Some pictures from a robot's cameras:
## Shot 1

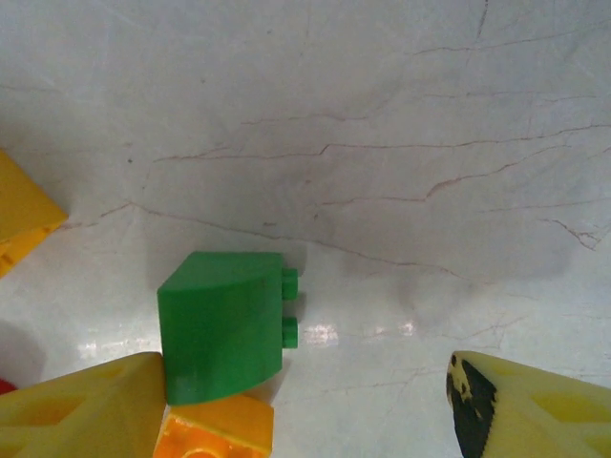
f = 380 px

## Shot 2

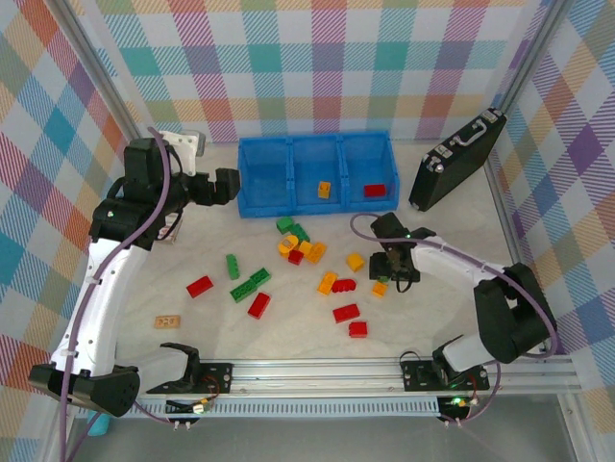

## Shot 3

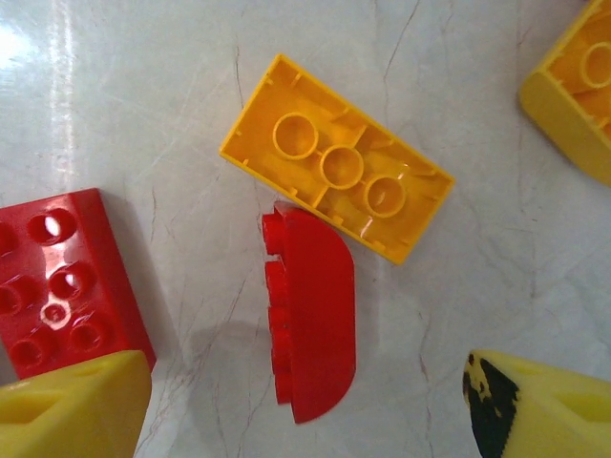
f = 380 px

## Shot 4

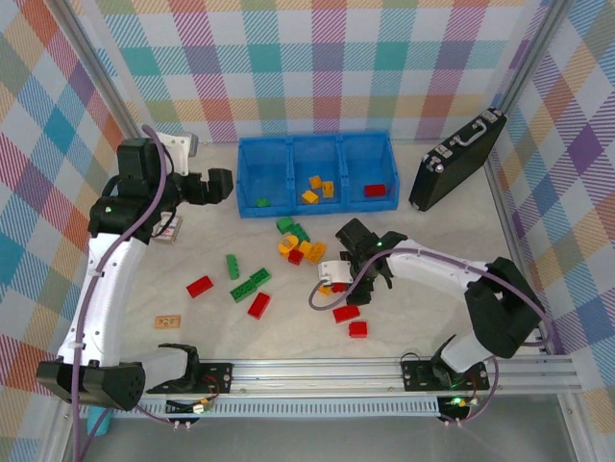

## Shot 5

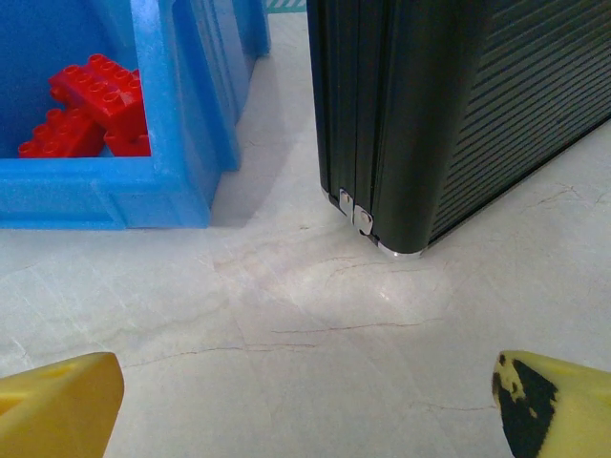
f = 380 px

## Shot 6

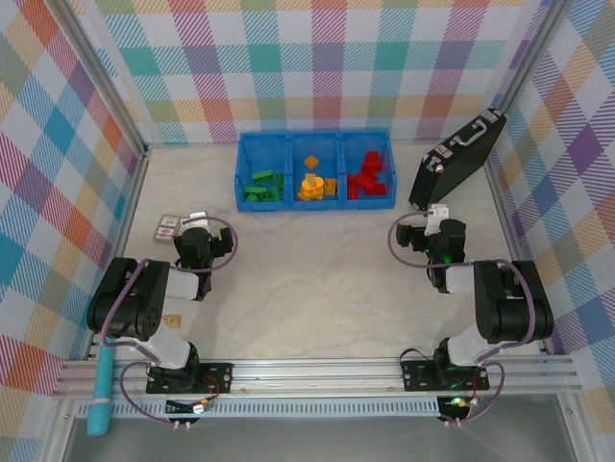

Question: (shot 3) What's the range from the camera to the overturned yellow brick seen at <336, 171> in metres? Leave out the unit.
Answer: 0.112

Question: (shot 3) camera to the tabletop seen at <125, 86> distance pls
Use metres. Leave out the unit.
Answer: 0.115

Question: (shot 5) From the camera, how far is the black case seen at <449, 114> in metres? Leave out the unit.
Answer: 0.107

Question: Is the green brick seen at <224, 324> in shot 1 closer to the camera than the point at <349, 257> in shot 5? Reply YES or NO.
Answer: YES.

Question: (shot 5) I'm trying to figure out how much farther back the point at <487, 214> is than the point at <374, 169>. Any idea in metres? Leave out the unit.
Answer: 0.053

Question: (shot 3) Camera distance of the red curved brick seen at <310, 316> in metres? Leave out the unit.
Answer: 0.106

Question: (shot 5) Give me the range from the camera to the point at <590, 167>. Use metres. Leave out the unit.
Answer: 0.208

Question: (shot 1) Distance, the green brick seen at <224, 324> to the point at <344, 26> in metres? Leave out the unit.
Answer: 0.086

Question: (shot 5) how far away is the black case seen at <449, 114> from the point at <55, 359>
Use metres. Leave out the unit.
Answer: 0.186

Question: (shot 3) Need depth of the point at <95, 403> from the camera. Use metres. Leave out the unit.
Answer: 0.071

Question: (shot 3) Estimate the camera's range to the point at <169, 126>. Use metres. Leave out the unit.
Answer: 0.119

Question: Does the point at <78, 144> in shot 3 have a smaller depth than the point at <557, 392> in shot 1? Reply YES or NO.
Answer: NO.

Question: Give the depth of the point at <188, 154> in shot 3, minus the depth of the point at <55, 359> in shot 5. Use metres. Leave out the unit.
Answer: -0.045

